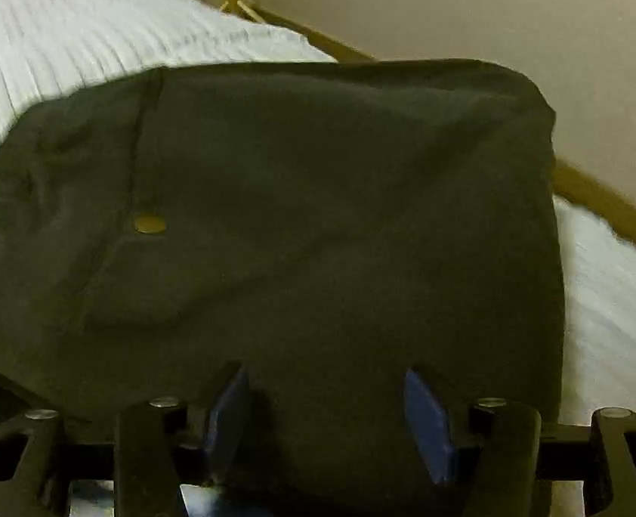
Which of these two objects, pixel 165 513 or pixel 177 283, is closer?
pixel 165 513

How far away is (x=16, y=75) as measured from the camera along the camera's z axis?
468mm

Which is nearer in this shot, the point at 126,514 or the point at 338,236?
the point at 126,514

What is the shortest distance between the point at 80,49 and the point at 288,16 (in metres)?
1.574

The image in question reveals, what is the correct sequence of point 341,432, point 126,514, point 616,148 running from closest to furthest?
point 126,514 → point 341,432 → point 616,148

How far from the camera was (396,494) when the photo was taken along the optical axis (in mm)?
133

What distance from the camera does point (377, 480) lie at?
135 mm

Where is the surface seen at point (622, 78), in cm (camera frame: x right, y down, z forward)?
(60.8, -35.4, 95.7)

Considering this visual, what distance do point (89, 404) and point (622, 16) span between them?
109.8 cm

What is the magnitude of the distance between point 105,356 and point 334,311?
7.2 cm

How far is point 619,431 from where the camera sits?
7.7 cm

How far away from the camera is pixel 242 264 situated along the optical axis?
0.180m

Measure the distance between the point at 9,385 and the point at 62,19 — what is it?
21.54 inches

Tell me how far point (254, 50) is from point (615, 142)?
35.97 inches

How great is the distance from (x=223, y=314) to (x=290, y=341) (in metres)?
0.023

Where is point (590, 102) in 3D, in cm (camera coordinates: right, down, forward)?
(57.9, -32.8, 105.8)

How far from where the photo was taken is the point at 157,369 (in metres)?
0.160

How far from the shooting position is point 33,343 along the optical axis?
0.548 ft

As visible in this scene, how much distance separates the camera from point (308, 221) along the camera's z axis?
18.6 centimetres

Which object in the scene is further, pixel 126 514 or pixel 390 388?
pixel 390 388

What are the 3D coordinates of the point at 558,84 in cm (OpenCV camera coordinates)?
(52.8, -37.9, 110.6)

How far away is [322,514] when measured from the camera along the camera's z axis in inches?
5.29

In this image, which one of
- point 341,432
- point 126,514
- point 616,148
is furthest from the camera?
point 616,148
